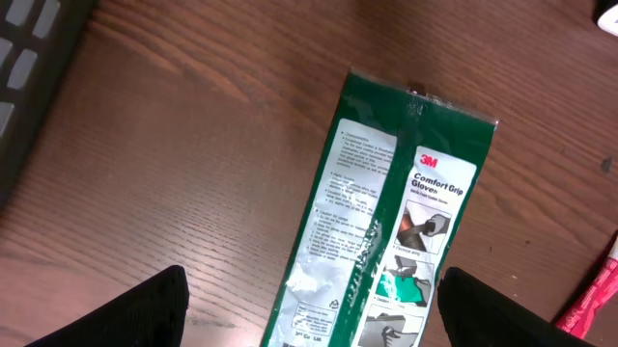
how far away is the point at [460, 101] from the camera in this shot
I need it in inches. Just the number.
11.2
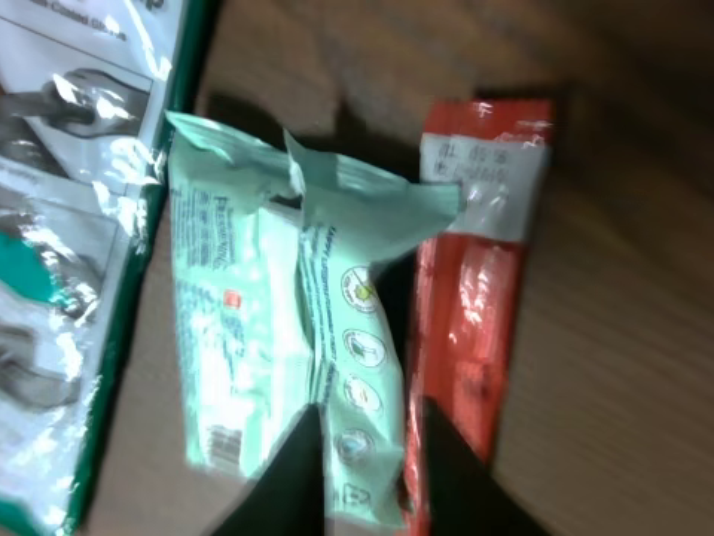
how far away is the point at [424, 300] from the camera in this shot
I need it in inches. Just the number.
5.3
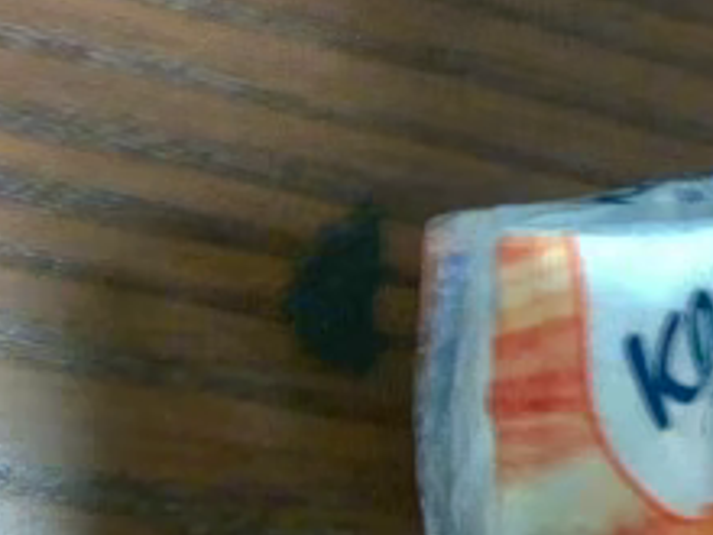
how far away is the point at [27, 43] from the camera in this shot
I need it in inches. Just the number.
4.1
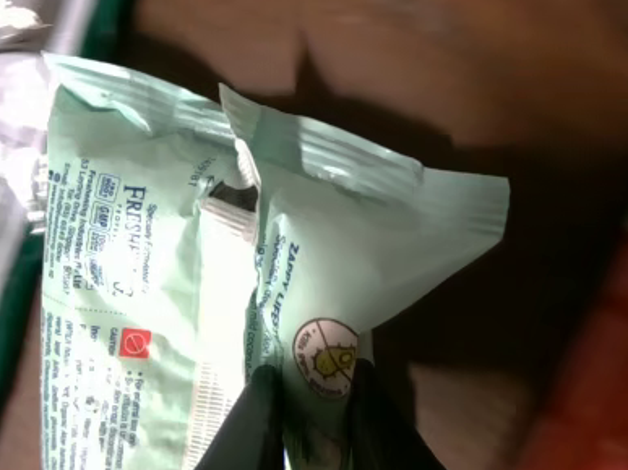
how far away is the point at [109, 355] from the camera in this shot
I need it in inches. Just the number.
3.9
